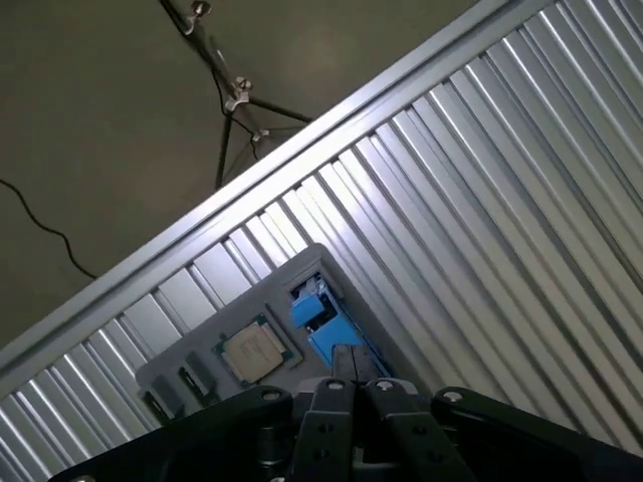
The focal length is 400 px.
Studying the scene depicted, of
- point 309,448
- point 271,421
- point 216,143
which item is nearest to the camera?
point 309,448

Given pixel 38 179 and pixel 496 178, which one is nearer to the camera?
pixel 496 178

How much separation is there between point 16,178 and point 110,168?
0.991 ft

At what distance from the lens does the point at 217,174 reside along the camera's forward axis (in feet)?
3.772

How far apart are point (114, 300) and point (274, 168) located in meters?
0.189

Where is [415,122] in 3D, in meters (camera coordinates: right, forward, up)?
(0.085, 0.355, 0.111)

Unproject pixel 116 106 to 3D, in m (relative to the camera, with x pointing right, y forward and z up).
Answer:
(-0.628, 1.199, 0.423)

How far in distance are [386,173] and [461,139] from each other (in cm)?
7.4

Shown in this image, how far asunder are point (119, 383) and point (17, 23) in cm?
140.3

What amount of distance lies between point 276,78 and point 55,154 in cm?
71.9

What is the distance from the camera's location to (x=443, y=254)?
35.5 centimetres

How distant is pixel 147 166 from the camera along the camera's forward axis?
46.94 inches

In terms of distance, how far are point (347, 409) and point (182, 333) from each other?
0.295 meters

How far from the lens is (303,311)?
0.189 metres

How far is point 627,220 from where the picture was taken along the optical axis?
0.352 m

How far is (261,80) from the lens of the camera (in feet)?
3.887

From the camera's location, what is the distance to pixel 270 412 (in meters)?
0.098

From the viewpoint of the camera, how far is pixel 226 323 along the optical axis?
0.347 meters

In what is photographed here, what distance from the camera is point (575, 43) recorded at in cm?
35.0

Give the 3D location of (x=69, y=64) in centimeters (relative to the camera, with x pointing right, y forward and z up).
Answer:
(-77.7, 120.7, 55.8)

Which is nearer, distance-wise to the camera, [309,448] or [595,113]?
[309,448]

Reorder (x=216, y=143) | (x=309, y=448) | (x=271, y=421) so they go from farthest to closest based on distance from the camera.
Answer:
(x=216, y=143)
(x=271, y=421)
(x=309, y=448)

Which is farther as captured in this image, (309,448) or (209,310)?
(209,310)
